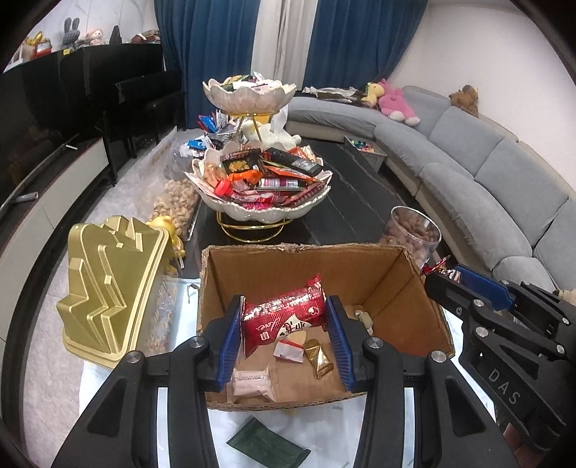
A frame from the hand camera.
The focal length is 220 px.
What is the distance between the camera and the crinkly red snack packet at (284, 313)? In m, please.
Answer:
0.107m.
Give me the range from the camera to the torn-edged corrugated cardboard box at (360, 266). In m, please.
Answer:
0.259m.
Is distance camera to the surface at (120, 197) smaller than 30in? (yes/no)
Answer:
No.
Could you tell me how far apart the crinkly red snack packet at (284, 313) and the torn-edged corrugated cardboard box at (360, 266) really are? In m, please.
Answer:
0.178m.
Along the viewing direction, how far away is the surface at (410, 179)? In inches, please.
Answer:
47.5in.
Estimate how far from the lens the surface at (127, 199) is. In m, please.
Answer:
1.128m.
